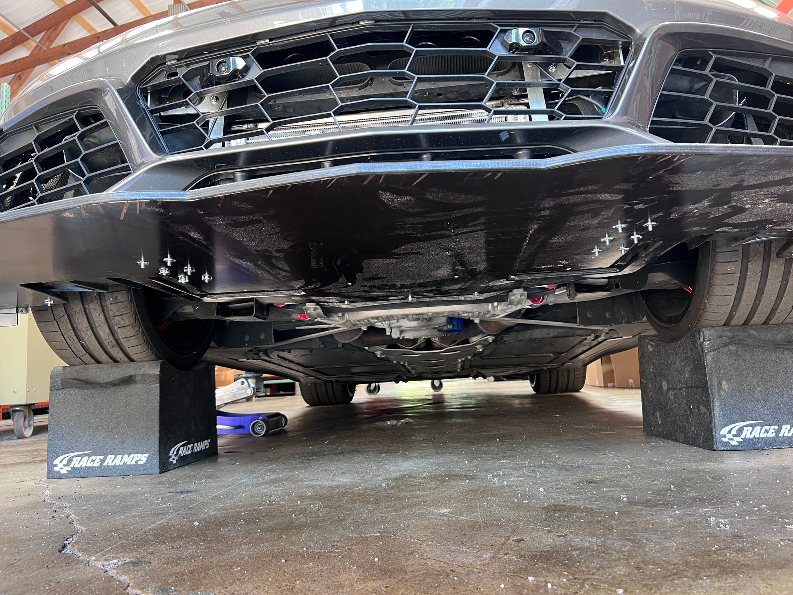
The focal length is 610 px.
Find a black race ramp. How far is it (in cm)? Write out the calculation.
Position in the image: (129, 419)
Endpoints: (50, 428), (213, 409)
Apparent size = √((213 - 50)² + (428 - 409)²) = 164 px
Actual size ≈ 42.4 cm
Depth = focal length · actual size / apparent size = 610 · 42.4 / 164 = 157.7 cm
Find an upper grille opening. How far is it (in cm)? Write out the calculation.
Position in the image: (385, 81)
Endpoints: (144, 101), (623, 61)
Apparent size = √((623 - 144)² + (101 - 61)²) = 481 px
Actual size ≈ 82.5 cm
Depth = focal length · actual size / apparent size = 610 · 82.5 / 481 = 104.6 cm
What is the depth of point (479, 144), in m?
0.979
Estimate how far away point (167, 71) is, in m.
1.067
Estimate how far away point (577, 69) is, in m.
1.020
